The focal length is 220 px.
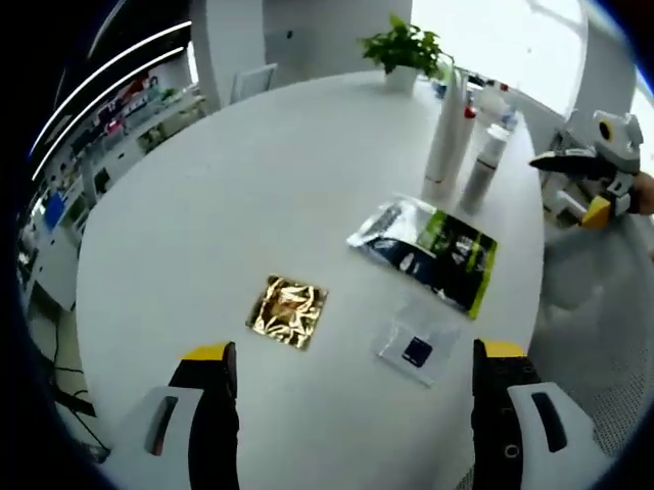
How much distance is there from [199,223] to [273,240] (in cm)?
13.9

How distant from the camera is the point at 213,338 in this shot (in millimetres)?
174

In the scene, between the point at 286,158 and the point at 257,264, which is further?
the point at 286,158

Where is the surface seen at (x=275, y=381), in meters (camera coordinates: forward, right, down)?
(0.156, -0.063, 0.113)

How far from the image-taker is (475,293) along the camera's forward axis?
20.0 centimetres

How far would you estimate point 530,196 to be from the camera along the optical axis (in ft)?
1.019

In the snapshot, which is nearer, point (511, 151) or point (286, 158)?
point (286, 158)

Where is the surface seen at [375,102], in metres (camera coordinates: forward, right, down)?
(0.592, 0.091, -0.491)

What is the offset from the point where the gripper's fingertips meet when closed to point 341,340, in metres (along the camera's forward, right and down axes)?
(0.055, -0.003, 0.029)

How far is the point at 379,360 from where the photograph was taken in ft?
0.552

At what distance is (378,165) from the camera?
33.7cm

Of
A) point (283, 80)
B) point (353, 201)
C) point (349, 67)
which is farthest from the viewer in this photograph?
point (283, 80)

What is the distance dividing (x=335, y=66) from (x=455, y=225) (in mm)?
2742

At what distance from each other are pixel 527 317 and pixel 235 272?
0.342 metres

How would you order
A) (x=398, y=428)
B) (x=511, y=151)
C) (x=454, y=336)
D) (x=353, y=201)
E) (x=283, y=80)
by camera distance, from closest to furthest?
1. (x=398, y=428)
2. (x=454, y=336)
3. (x=353, y=201)
4. (x=511, y=151)
5. (x=283, y=80)

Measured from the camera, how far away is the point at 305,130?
43.7 cm

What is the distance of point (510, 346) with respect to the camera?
0.263 feet

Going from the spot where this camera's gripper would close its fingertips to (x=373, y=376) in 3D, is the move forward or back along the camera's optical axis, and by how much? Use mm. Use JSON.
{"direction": "forward", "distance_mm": 36}

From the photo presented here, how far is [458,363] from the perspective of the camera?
0.527 feet

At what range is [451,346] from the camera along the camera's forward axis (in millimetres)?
171

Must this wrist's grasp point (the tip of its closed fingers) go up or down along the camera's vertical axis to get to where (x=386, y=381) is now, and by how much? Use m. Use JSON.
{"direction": "down", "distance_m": 0.060}

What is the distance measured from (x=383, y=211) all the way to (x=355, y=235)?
5.4 cm

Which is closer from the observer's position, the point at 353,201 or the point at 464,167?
the point at 353,201

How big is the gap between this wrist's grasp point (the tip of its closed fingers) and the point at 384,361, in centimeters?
7.1

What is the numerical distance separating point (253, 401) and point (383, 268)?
0.601 feet

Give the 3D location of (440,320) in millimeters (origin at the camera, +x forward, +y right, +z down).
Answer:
(187, 89, 67)
